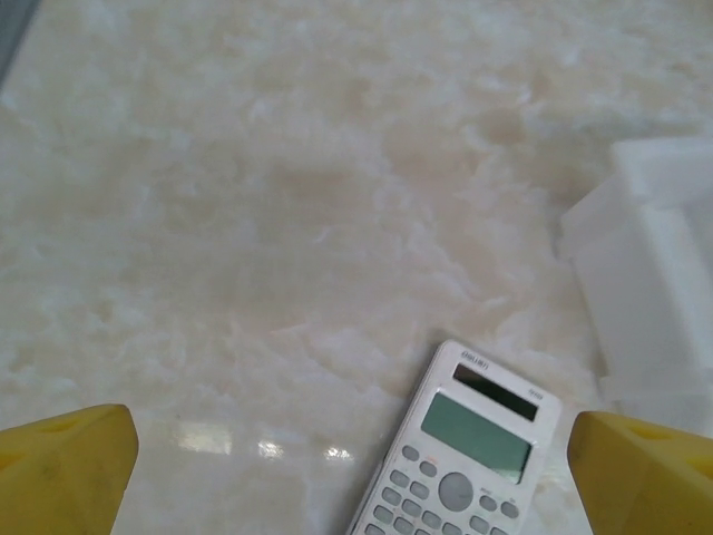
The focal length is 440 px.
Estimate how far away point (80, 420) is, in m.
0.081
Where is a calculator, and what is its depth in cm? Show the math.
Pixel: (459, 470)
Edge pixels: (396, 435), (531, 498)
Span in pixels = sqrt((531 - 396)^2 + (498 - 435)^2) = 149 px
Real span: about 7.8 cm
Distance = focal length * real span / span in pixels = 440 * 7.8 / 149 = 23.0 cm
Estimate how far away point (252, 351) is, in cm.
25.4
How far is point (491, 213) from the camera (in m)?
0.300
